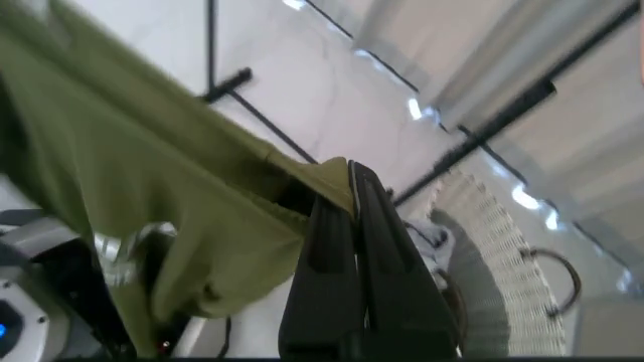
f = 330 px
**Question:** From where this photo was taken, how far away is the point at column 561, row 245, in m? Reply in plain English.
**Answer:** The depth of the point at column 561, row 245 is 1.39 m.

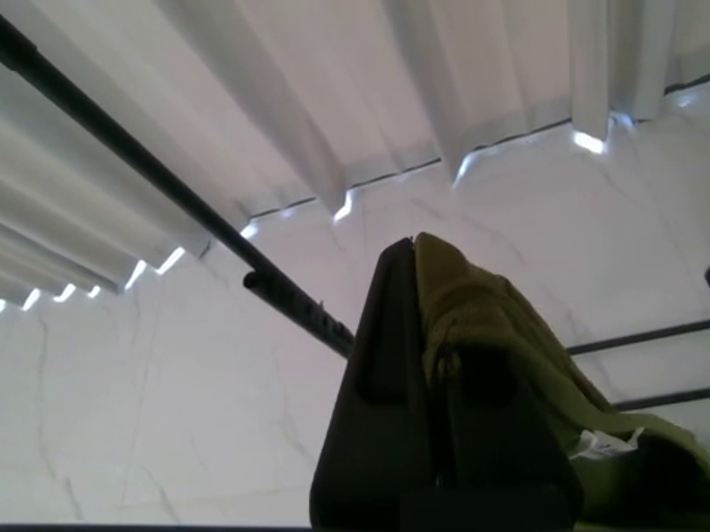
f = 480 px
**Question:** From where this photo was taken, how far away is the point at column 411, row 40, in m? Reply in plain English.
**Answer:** The depth of the point at column 411, row 40 is 1.11 m.

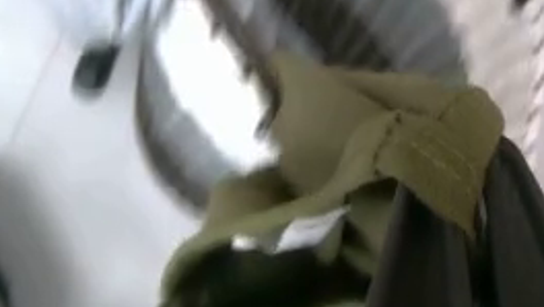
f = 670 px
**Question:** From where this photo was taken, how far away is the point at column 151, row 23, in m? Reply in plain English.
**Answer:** The depth of the point at column 151, row 23 is 0.54 m.

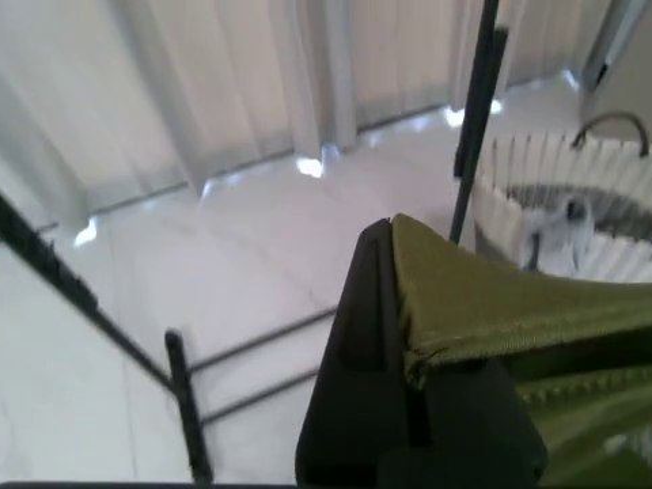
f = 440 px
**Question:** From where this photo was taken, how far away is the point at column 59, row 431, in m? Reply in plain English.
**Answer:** The depth of the point at column 59, row 431 is 1.08 m.

